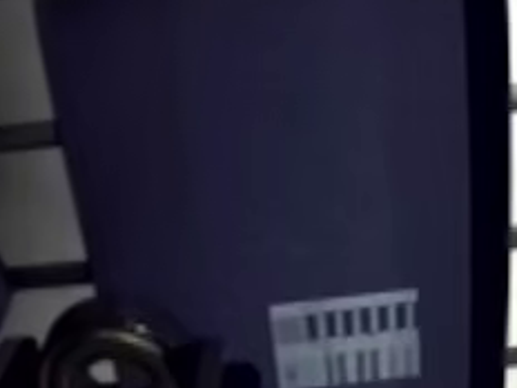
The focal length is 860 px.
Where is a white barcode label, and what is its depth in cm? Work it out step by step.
Location: (346, 340)
Edges: (275, 349), (417, 332)
Span in pixels = sqrt((417 - 275)^2 + (349 - 332)^2) = 143 px
Real span: about 4.9 cm
Depth = focal length * real span / span in pixels = 860 * 4.9 / 143 = 29.5 cm
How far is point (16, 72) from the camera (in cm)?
24.9
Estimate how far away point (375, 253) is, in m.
0.277
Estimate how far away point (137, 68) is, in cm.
24.4
